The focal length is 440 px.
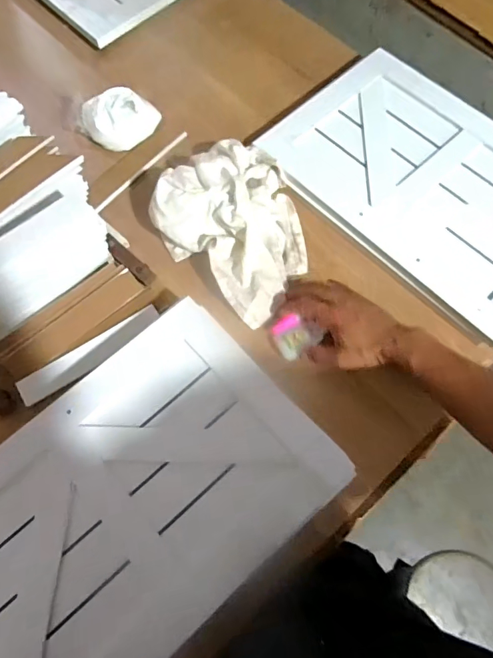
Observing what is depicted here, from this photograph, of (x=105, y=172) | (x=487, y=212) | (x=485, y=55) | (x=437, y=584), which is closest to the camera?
(x=487, y=212)

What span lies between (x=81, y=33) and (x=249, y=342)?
61.1cm

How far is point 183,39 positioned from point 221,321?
51.3 centimetres

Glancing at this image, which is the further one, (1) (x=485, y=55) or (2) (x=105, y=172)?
(1) (x=485, y=55)

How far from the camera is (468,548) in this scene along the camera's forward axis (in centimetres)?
123.9

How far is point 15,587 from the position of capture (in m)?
0.413

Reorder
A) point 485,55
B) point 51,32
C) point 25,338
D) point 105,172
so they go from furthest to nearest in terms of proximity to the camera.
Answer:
1. point 485,55
2. point 51,32
3. point 105,172
4. point 25,338

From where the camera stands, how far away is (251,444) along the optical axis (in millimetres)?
469

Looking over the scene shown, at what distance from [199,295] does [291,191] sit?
0.641 feet

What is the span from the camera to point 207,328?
0.515 metres

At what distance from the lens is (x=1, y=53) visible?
0.742m

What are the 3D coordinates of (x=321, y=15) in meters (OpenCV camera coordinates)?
(0.297, -1.248, 1.771)

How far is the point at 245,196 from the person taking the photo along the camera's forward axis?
55.7 cm

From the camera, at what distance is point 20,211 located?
538 millimetres

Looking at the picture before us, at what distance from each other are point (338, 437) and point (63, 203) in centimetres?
44.0

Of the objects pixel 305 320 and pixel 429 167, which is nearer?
pixel 305 320

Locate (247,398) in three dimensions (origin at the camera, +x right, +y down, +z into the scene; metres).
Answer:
(0.001, 0.078, 0.487)

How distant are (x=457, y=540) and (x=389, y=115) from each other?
1161mm

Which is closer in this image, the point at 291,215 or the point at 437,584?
the point at 291,215

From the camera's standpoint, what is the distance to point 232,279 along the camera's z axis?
0.561 m

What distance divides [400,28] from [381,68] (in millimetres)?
1275

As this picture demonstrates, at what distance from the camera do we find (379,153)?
62.3 centimetres

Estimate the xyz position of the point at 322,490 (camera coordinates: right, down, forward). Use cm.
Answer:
(7.9, 17.1, 45.8)
